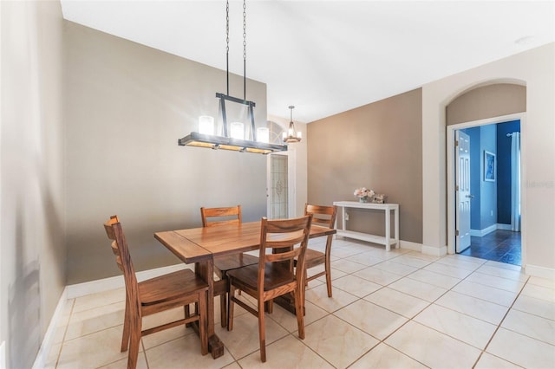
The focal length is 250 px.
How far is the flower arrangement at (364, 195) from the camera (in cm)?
473.8
